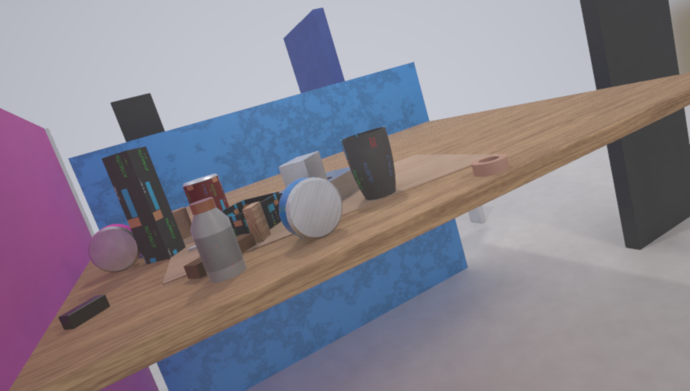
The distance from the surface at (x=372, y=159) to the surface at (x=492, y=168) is 184 millimeters.
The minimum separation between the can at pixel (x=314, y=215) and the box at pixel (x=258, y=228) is 84 millimeters.
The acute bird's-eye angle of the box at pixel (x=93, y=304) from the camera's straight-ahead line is 24 deg.
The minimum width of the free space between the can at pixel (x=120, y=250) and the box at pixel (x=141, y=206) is 14 millimeters.
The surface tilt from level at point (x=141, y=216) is 90 deg.
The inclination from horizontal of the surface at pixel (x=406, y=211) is 0 deg.
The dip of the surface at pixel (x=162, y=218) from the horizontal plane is 90 deg.
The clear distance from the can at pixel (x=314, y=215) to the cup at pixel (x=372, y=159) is 95 millimeters.
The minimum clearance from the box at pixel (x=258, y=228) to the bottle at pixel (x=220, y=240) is 87 millimeters.
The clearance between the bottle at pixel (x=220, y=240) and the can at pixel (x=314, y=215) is 64 millimeters.
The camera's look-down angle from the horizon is 11 deg.
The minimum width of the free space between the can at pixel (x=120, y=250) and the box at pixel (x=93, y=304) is 202 millimeters.
